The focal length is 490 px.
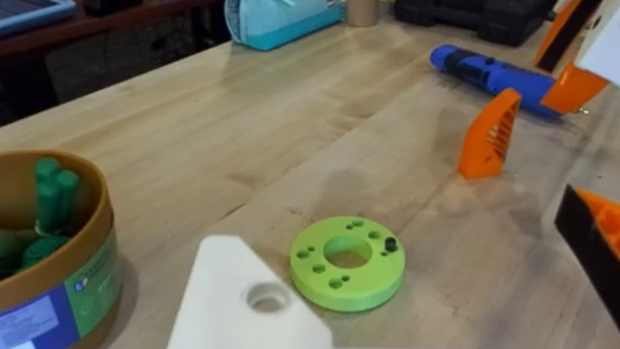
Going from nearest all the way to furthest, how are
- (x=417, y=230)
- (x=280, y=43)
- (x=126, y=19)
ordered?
(x=417, y=230)
(x=280, y=43)
(x=126, y=19)

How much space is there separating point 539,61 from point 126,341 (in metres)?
0.41

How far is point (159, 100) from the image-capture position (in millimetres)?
638

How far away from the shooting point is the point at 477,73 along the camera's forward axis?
64.2 cm

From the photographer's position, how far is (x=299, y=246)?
386 mm

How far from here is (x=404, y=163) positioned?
0.51 metres

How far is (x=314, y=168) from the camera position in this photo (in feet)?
1.67

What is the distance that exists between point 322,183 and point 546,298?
0.22m

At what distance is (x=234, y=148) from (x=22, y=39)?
73.9 cm

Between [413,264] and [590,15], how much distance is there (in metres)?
0.26

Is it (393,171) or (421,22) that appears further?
(421,22)

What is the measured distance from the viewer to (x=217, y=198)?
0.47 m

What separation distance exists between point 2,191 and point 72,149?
19.3 centimetres

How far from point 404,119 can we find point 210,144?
0.23 meters

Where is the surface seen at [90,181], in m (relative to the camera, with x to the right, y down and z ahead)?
(-0.150, 0.005, 0.345)

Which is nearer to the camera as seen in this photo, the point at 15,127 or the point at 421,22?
the point at 15,127

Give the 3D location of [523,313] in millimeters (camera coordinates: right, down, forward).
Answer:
(155, 101, 351)

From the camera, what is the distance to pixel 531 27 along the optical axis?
2.608 ft

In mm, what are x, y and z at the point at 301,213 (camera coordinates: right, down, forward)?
(-8, 35, 449)

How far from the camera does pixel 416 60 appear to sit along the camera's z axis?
2.426ft

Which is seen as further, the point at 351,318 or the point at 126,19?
the point at 126,19

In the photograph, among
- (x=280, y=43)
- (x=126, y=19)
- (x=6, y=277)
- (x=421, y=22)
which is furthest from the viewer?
(x=126, y=19)

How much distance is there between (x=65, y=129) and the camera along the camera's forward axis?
0.58 m
